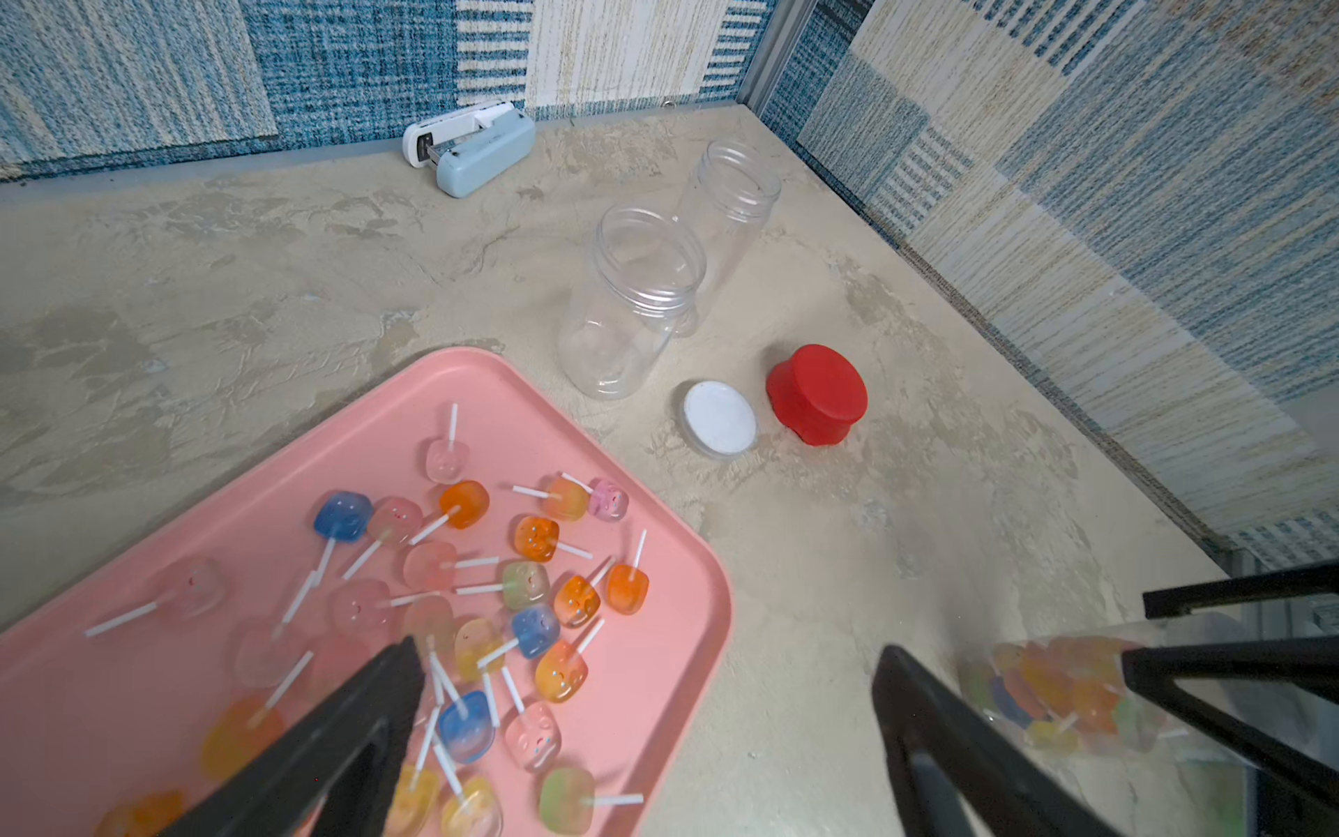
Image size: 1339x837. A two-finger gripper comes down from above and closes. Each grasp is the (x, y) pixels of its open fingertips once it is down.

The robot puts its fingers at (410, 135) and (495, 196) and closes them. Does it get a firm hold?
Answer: Yes

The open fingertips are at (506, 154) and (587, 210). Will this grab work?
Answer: No

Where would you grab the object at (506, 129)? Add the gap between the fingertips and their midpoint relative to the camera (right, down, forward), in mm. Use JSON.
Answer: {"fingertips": [[390, 140], [495, 197]], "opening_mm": 88, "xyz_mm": [-156, -169, 360]}

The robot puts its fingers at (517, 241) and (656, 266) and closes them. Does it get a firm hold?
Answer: No

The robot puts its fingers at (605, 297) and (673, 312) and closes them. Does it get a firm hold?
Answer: No

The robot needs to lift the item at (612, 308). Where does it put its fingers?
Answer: [[568, 254], [706, 319]]

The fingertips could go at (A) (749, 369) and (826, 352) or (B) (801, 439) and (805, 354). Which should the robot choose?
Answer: B

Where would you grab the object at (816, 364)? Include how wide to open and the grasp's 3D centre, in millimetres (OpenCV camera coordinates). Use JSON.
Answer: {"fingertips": [[769, 355], [856, 444]], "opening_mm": 90, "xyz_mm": [126, -5, 360]}

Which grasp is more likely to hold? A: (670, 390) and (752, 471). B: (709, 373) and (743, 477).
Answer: B

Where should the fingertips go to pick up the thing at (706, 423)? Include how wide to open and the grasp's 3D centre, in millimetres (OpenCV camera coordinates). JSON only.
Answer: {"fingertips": [[699, 472], [735, 382]], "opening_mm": 81, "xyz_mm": [49, 12, 325]}

